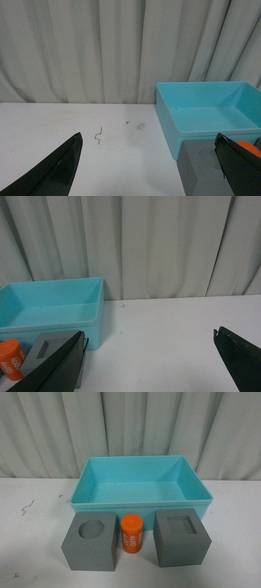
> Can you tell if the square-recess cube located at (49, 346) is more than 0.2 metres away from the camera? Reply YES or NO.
YES
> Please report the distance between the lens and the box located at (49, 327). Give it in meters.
0.357 metres
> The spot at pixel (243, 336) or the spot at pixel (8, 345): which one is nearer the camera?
the spot at pixel (8, 345)
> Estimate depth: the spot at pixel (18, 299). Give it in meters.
0.566 metres
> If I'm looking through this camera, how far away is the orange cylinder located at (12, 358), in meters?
0.324 metres
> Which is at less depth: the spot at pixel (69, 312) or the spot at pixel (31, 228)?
the spot at pixel (31, 228)
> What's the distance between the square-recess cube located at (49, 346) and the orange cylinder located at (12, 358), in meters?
0.068 metres
